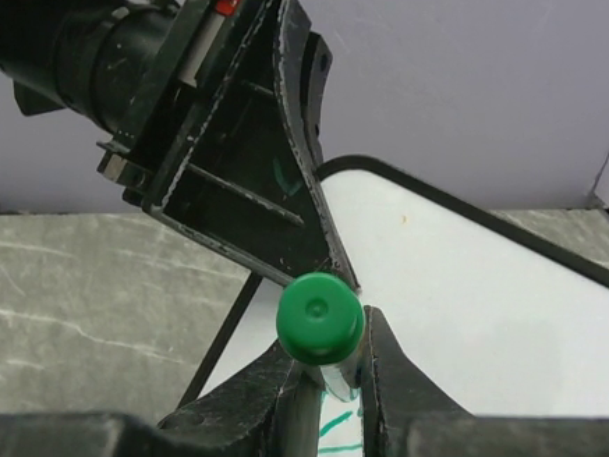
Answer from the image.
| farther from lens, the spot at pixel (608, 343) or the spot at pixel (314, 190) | spot at pixel (314, 190) |
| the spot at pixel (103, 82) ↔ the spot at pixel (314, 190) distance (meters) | 0.10 |
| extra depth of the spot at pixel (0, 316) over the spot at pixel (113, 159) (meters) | 0.25 |
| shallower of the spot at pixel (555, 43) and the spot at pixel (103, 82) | spot at pixel (103, 82) |
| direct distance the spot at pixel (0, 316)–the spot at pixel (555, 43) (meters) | 0.60 |
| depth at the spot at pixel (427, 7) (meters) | 0.54 |
